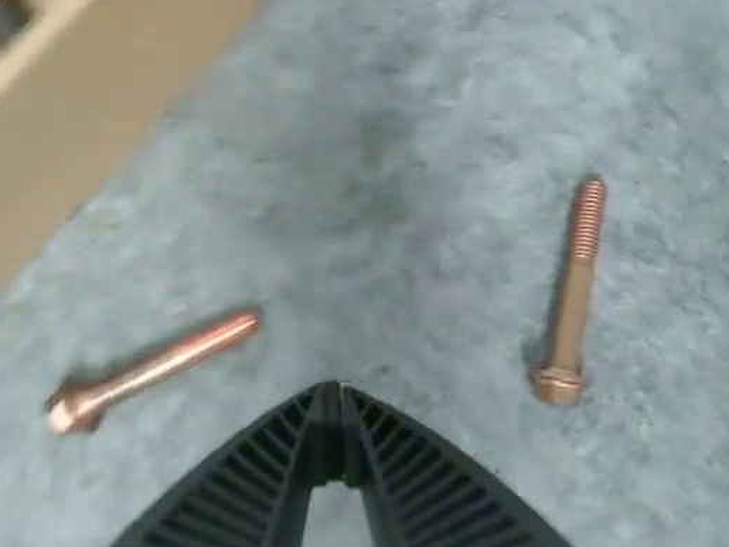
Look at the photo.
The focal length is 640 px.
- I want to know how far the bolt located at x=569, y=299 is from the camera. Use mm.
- That's 174 millimetres.
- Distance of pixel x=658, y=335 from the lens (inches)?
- Estimated at 7.2 inches.
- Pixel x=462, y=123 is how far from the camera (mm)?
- 177 millimetres.
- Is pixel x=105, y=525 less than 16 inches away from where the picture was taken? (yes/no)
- yes
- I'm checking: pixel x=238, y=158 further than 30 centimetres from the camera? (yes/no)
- no
